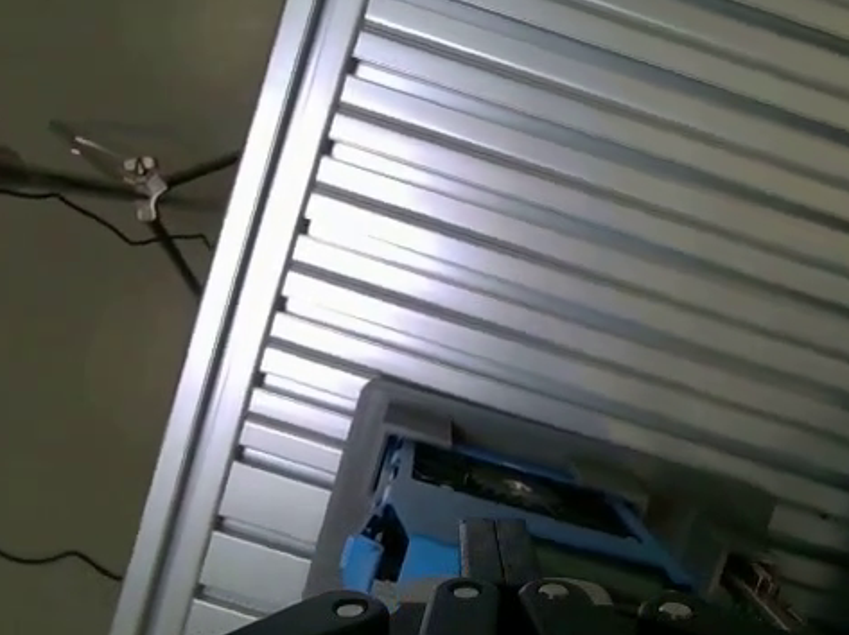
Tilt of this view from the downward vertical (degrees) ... 5
